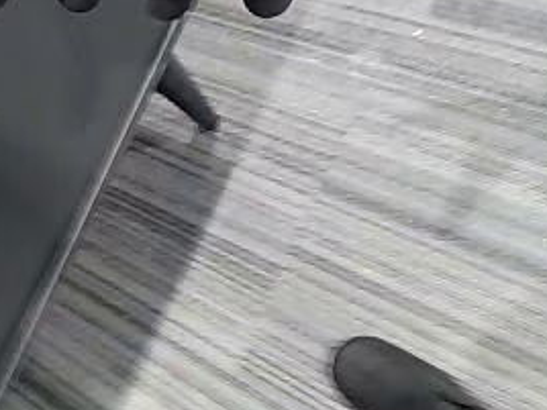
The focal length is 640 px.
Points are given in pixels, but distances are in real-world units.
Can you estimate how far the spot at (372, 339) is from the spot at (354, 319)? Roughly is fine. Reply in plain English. Looks like 2 cm.
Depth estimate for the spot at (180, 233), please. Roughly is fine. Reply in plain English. 67 cm or so.
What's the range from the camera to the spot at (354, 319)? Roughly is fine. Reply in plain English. It's about 62 cm away.
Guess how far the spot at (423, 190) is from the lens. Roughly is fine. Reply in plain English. About 63 cm.
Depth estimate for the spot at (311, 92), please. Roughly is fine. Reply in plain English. Looks like 67 cm.
